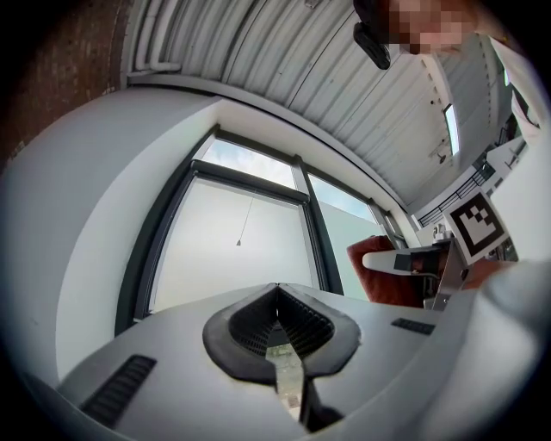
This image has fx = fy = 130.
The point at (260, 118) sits 108.0 centimeters from the camera.
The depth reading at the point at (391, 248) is 14.7 centimeters.
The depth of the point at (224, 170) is 73.7 centimeters.
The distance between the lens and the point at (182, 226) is 55.7 centimeters.
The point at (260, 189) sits 83.1 centimeters from the camera.
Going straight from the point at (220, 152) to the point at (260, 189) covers 60.2 centimeters.
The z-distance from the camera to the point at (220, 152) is 104.5 centimeters.
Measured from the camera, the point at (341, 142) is 142.9 centimeters away.
